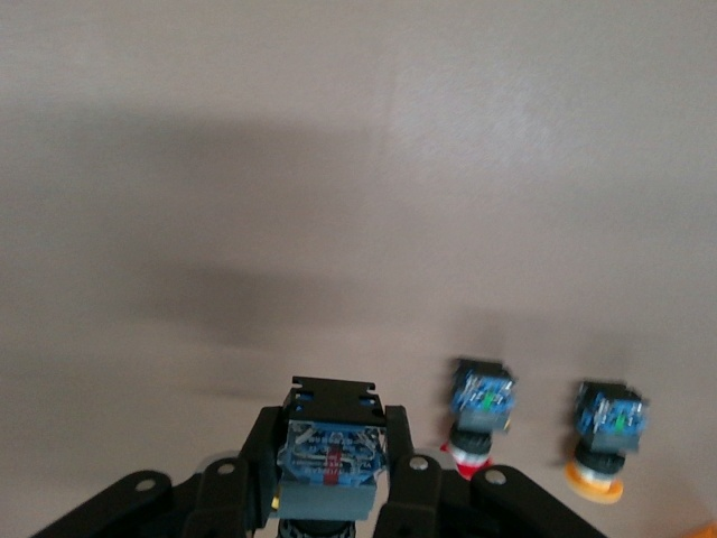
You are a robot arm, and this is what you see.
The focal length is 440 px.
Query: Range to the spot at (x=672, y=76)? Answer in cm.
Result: 24.9 centimetres
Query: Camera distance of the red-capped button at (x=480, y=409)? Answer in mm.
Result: 282 millimetres
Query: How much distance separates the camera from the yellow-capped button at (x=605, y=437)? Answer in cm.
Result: 29.1 centimetres
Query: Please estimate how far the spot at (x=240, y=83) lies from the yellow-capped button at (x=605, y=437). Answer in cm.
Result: 32.4 centimetres
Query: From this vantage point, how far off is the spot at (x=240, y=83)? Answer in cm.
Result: 24.3 centimetres
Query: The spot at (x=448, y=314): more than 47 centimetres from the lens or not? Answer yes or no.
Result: no
